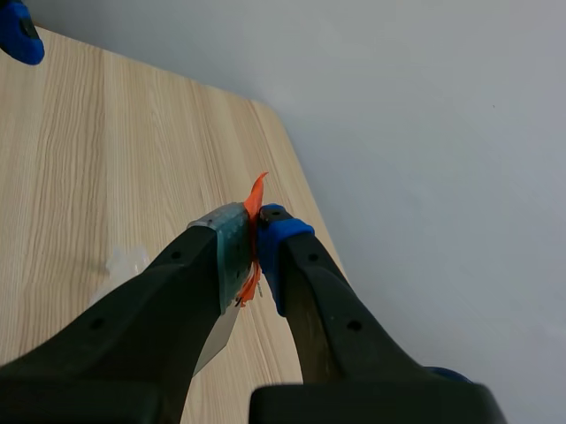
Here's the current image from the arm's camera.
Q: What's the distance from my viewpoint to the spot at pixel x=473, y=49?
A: About 68.5 cm.
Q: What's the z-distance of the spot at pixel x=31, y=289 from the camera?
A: The camera is 34.3 cm from the spot at pixel x=31, y=289.
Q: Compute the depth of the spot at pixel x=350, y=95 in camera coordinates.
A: The spot at pixel x=350, y=95 sits about 79.3 cm away.
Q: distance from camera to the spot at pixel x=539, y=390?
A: Roughly 134.2 cm.
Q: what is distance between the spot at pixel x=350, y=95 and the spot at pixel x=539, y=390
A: About 140.1 cm, straight-line.
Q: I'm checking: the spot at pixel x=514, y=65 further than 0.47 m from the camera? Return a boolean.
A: True
